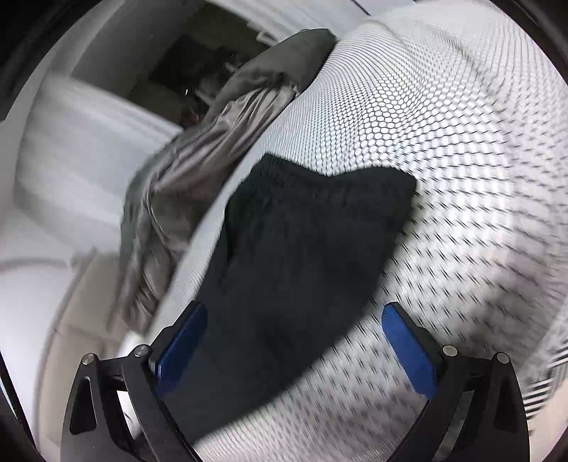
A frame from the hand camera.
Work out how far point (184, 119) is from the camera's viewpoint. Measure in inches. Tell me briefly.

From where the picture was taken, point (184, 119) is about 114.6 in away.

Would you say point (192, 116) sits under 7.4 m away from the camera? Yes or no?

yes

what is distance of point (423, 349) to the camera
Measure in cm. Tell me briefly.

Point (423, 349) has a depth from the camera of 7.0 cm.

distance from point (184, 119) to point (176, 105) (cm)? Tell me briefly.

Straight-line distance, point (184, 119) to point (176, 105): 37.3 cm.

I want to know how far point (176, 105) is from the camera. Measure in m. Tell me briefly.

The camera sees point (176, 105) at a depth of 2.823 m.

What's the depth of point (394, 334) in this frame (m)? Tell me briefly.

The distance from the camera to point (394, 334) is 0.096 m.

